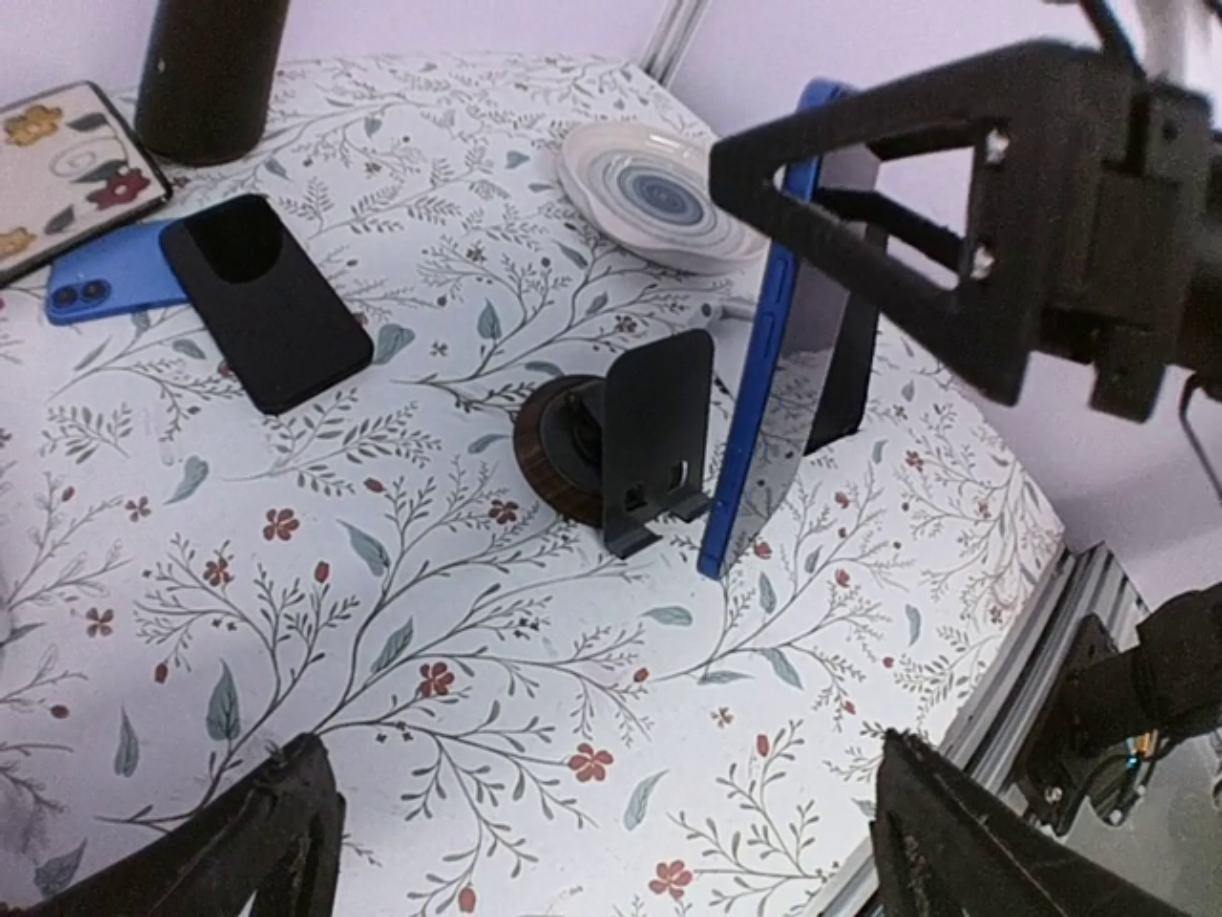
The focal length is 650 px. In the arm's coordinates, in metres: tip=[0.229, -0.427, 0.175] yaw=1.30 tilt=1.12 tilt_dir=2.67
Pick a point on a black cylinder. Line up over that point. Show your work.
Black cylinder: pixel (210, 65)
Where the gripper would land: (446, 822)
Gap right in the image ≈ -0.226 m
Gap up in the image ≈ 0.352 m
Image right, in the arm's axes = (cos(yaw), sin(yaw)) = (cos(1.30), sin(1.30)) = (0.267, 0.964)
Image up, in the arm's axes = (-sin(yaw), cos(yaw)) = (-0.964, 0.267)
Move = gap right · image right + gap up · image up = -0.226 · (0.267, 0.964) + 0.352 · (-0.964, 0.267) = (-0.400, -0.124) m
Target = tip + move = (0.229, -0.427) + (-0.400, -0.124) = (-0.171, -0.551) m
Length of the move = √((-0.400)² + (-0.124)²) = 0.419 m
Lined up already (within 0.02 m)? 0.419 ≥ 0.02, so no
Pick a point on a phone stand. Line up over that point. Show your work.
Phone stand: pixel (608, 449)
Where the gripper would land: (446, 822)
Gap right in the image ≈ 0.045 m
Gap up in the image ≈ 0.153 m
Image right, in the arm's axes = (cos(yaw), sin(yaw)) = (cos(1.30), sin(1.30)) = (0.267, 0.964)
Image up, in the arm's axes = (-sin(yaw), cos(yaw)) = (-0.964, 0.267)
Move = gap right · image right + gap up · image up = 0.045 · (0.267, 0.964) + 0.153 · (-0.964, 0.267) = (-0.135, 0.084) m
Target = tip + move = (0.229, -0.427) + (-0.135, 0.084) = (0.094, -0.343) m
Length of the move = √((-0.135)² + 0.084²) = 0.159 m
Lined up already (within 0.02 m)? 0.159 ≥ 0.02, so no
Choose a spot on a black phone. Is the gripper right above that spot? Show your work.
Black phone: pixel (287, 333)
Where the gripper would land: (446, 822)
Gap right in the image ≈ -0.114 m
Gap up in the image ≈ 0.214 m
Image right, in the arm's axes = (cos(yaw), sin(yaw)) = (cos(1.30), sin(1.30)) = (0.267, 0.964)
Image up, in the arm's axes = (-sin(yaw), cos(yaw)) = (-0.964, 0.267)
Move = gap right · image right + gap up · image up = -0.114 · (0.267, 0.964) + 0.214 · (-0.964, 0.267) = (-0.237, -0.053) m
Target = tip + move = (0.229, -0.427) + (-0.237, -0.053) = (-0.008, -0.480) m
Length of the move = √((-0.237)² + (-0.053)²) = 0.243 m
Lined up (within 0.02 m)? 0.243 ≥ 0.02, so no
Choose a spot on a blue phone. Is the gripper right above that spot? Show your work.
Blue phone: pixel (117, 276)
Where the gripper would land: (446, 822)
Gap right in the image ≈ -0.229 m
Gap up in the image ≈ 0.232 m
Image right, in the arm's axes = (cos(yaw), sin(yaw)) = (cos(1.30), sin(1.30)) = (0.267, 0.964)
Image up, in the arm's axes = (-sin(yaw), cos(yaw)) = (-0.964, 0.267)
Move = gap right · image right + gap up · image up = -0.229 · (0.267, 0.964) + 0.232 · (-0.964, 0.267) = (-0.285, -0.159) m
Target = tip + move = (0.229, -0.427) + (-0.285, -0.159) = (-0.056, -0.586) m
Length of the move = √((-0.285)² + (-0.159)²) = 0.326 m
Lined up (within 0.02 m)? 0.326 ≥ 0.02, so no
